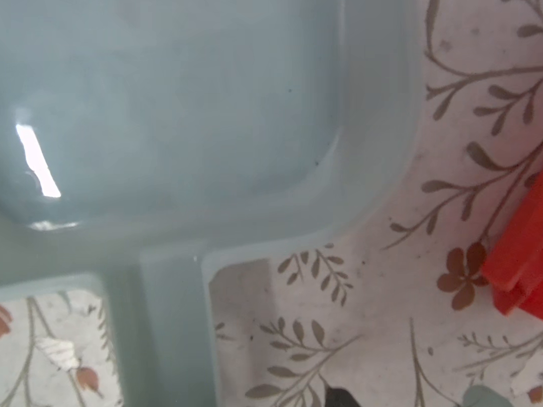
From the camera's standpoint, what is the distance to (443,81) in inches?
3.87

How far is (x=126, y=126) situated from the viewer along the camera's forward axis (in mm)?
88

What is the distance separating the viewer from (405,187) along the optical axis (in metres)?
0.10

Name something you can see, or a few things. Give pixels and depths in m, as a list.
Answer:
- dustpan [152,72]: 0.087 m

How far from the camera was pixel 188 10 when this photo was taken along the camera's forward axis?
87mm

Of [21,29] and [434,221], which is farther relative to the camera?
[434,221]

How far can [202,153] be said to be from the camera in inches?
3.63

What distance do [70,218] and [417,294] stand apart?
10.5cm

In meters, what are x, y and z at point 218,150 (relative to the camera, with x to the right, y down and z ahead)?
(-0.015, -0.013, 0.093)

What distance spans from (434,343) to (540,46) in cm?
8.5

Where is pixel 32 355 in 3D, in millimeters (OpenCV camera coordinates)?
(-71, 43, 93)

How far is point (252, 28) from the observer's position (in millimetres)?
90

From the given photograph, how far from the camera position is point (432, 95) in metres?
0.10

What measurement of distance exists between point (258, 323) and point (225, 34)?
77mm

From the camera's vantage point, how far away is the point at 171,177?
3.61 inches

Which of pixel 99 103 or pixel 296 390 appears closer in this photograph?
pixel 99 103
